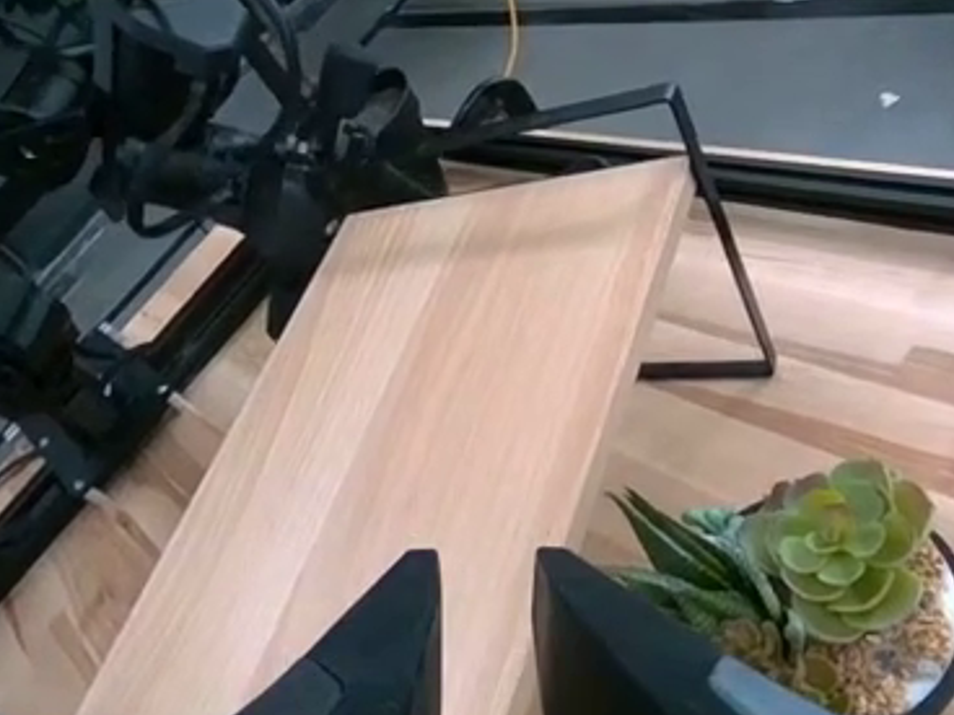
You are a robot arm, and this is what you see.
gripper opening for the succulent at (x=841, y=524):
0.055 m
